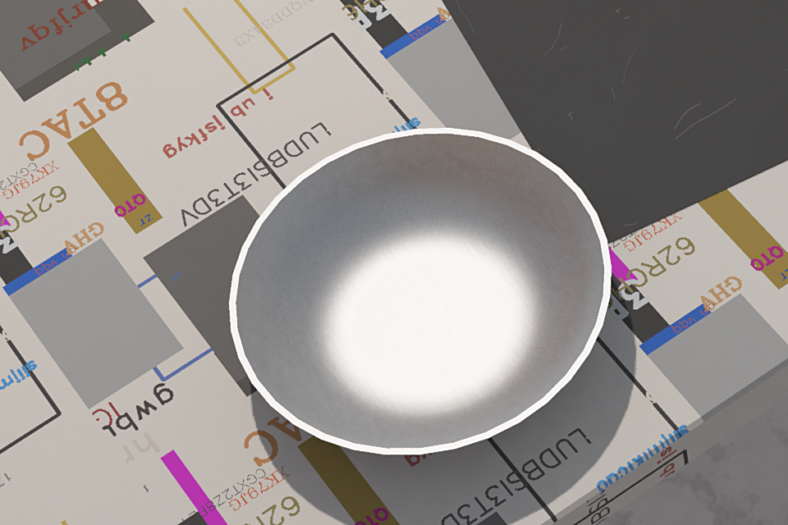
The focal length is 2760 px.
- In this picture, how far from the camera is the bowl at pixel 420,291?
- 4.2 ft
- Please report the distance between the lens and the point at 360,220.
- 4.3 ft
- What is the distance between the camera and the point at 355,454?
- 4.1 ft
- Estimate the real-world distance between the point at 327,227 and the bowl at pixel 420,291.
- 0.2 ft
